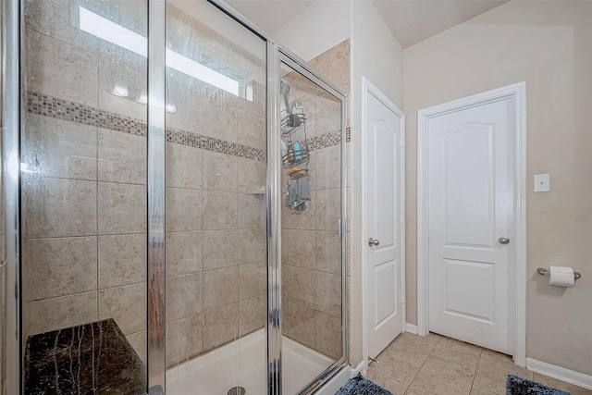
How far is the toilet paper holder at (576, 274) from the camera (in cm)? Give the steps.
Opposite edges: (536, 269), (581, 276)
True size: about 32.0 cm
Size in pixels = sqrt((581 - 536)^2 + (276 - 269)^2) = 46 px
Focal length: about 260 px
Distance = focal length * true size / size in pixels = 260 * 32.0 / 46 = 180.9 cm
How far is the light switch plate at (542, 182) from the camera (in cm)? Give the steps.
Opposite edges: (541, 174), (541, 192)
True size: about 13.0 cm
Size in pixels = 192 - 174 = 18 px
Distance = focal length * true size / size in pixels = 260 * 13.0 / 18 = 187.8 cm
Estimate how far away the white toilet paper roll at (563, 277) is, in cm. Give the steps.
Opposite edges: (548, 276), (574, 276)
True size: about 17.1 cm
Size in pixels = 574 - 548 = 26 px
Distance = focal length * true size / size in pixels = 260 * 17.1 / 26 = 171.0 cm
